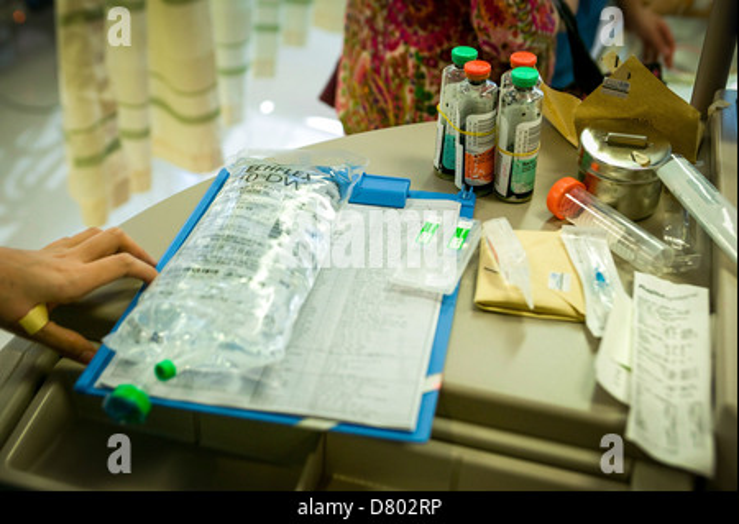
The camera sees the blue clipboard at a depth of 91 cm.
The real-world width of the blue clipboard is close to 22 cm.
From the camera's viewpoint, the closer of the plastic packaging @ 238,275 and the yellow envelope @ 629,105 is the plastic packaging.
